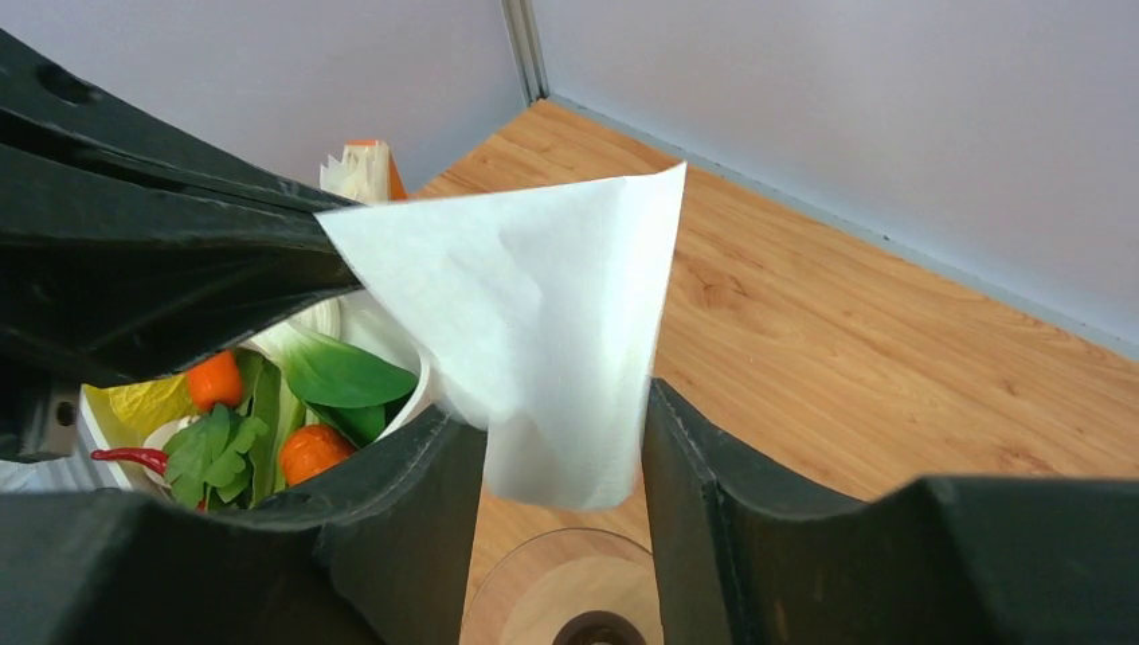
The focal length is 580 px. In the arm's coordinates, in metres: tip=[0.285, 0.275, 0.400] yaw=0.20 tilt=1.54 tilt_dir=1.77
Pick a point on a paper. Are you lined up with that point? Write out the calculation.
Paper: at (516, 276)
Spot straight below the gripper: (540, 388)
Offset right in the picture: about -0.003 m
Offset up in the picture: about 0.023 m
Picture right, in the arm's axes = (cos(yaw), sin(yaw)) = (cos(0.20), sin(0.20)) = (0.980, 0.199)
Picture up, in the arm's axes = (-sin(yaw), cos(yaw)) = (-0.199, 0.980)
Move = offset right * picture right + offset up * picture up = -0.003 * (0.980, 0.199) + 0.023 * (-0.199, 0.980) = (-0.008, 0.022) m
New position = tip + move = (0.285, 0.275) + (-0.008, 0.022) = (0.277, 0.297) m
Length of the move = sqrt((-0.008)^2 + 0.022^2) = 0.023 m
Lined up (within 0.02 m)? 0.023 >= 0.02, so no
